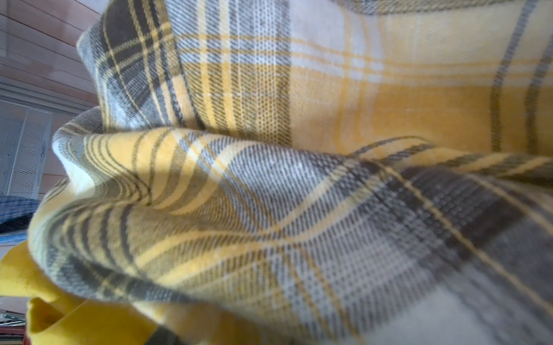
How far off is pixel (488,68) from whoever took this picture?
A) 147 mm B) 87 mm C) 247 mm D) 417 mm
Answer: B)
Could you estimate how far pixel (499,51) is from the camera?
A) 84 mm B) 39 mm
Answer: A)
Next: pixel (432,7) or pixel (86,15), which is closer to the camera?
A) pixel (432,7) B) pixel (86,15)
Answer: A)
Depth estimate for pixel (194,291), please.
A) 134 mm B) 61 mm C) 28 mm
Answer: B)
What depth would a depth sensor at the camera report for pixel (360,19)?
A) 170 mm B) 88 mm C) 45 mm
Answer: B)
